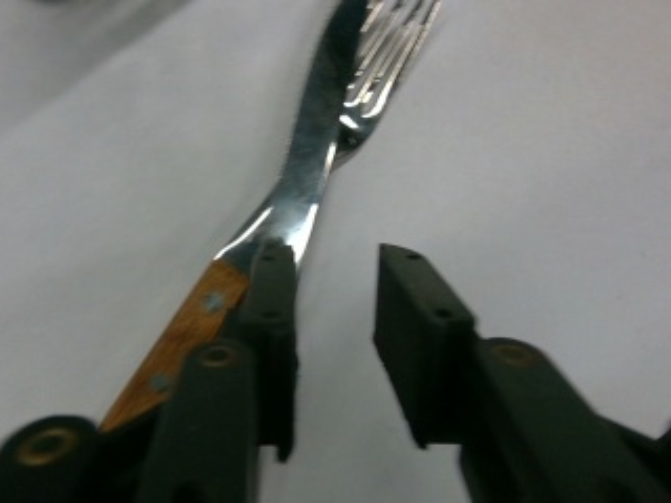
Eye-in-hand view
**Report the depth value at the white tabletop at pixel (x=588, y=158).
(A) 76 millimetres
(B) 17 millimetres
(C) 160 millimetres
(D) 36 millimetres**
C

**From the camera's point of view, is the fork at pixel (x=307, y=179) more than 60 millimetres away?
(A) No
(B) Yes**
B

**Say the depth of the spot at (x=567, y=267).
(A) 157 millimetres
(B) 92 millimetres
(C) 54 millimetres**
A

**For this image, determine the depth of the spot at (x=653, y=120).
(A) 709 millimetres
(B) 164 millimetres
(C) 341 millimetres
(D) 79 millimetres**
B

**I'd like the distance from the camera to the spot at (x=204, y=55).
(A) 235 millimetres
(B) 139 millimetres**
B

**Check whether the distance from the camera to the spot at (x=663, y=55) is below 280 millimetres.
(A) Yes
(B) No**
A

